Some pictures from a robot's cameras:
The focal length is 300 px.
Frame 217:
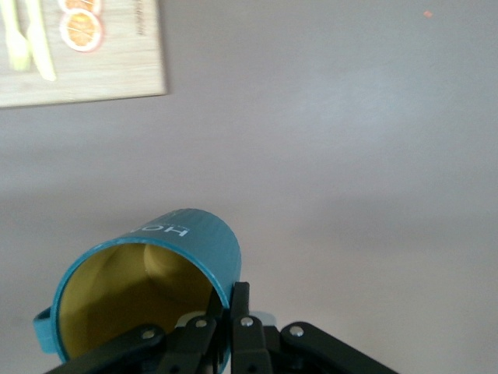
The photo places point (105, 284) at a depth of seventeen centimetres.
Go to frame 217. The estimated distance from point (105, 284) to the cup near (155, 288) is five centimetres.
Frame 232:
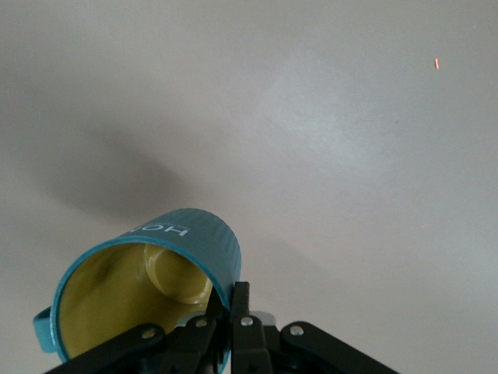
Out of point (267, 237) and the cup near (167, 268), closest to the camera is the cup near (167, 268).
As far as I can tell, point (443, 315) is forty-two centimetres from the camera.
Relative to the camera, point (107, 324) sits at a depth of seventeen centimetres.
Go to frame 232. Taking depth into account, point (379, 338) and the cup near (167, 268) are thirty-five centimetres apart.
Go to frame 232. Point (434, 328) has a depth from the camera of forty-two centimetres.
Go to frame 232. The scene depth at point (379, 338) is forty-two centimetres.
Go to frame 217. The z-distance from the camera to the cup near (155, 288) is twenty-two centimetres.
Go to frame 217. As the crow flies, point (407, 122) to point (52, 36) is fifty-six centimetres.
